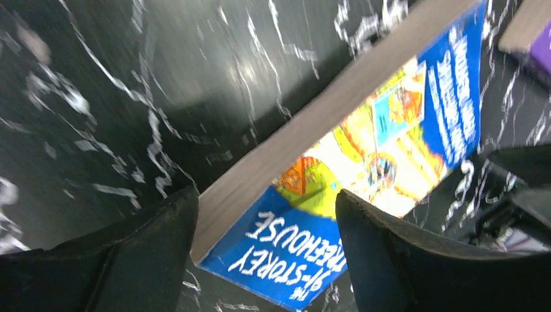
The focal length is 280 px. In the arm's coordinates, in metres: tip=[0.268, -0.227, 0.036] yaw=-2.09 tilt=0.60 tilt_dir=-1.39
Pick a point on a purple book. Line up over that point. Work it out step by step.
Purple book: pixel (525, 42)
Where the gripper would land: (266, 192)
Error right in the picture ~ 0.212 m
Error up in the picture ~ 0.065 m
Picture right, in the arm's axes = (cos(yaw), sin(yaw)) = (cos(-2.09), sin(-2.09)) = (-0.496, -0.868)
Picture up, in the arm's axes = (-sin(yaw), cos(yaw)) = (0.868, -0.496)
Move = error right * picture right + error up * picture up = 0.212 * (-0.496, -0.868) + 0.065 * (0.868, -0.496) = (-0.049, -0.216) m
Goal = tip + move = (0.268, -0.227) + (-0.049, -0.216) = (0.219, -0.443) m
Distance to move = sqrt((-0.049)**2 + (-0.216)**2) = 0.221 m
Lined up before the move (within 0.02 m)? 0.221 >= 0.02, so no
